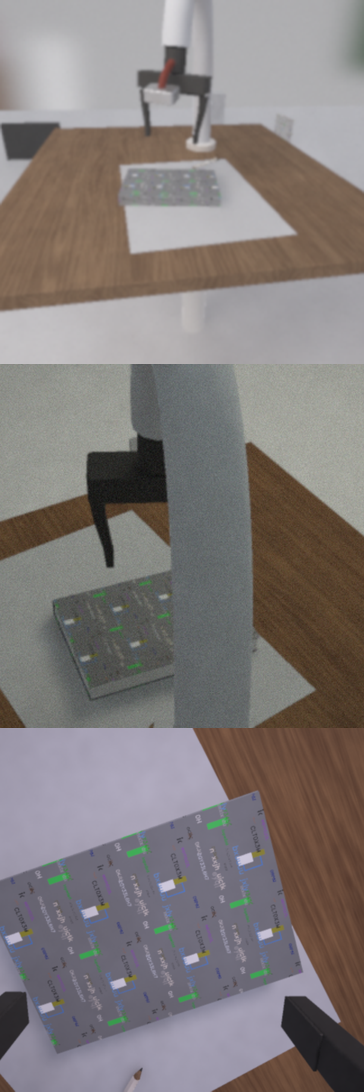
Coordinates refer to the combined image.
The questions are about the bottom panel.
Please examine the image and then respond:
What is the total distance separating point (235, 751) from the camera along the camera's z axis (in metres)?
0.19

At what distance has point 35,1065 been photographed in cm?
21.6

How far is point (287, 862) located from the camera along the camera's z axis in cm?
21.4

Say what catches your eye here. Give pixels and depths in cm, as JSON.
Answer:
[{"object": "book", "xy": [148, 924], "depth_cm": 18.3}]

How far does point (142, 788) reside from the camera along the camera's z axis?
0.19 m

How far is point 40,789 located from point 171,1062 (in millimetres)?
256

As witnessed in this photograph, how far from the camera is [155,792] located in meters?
0.19

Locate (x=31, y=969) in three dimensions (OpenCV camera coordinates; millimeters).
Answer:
(-113, 44, 177)

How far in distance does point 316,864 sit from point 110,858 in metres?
0.17

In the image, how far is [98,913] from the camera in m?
0.18

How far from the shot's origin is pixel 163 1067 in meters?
0.23

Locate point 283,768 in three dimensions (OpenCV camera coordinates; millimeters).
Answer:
(76, -108, 200)

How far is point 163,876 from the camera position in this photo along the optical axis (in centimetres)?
17.8
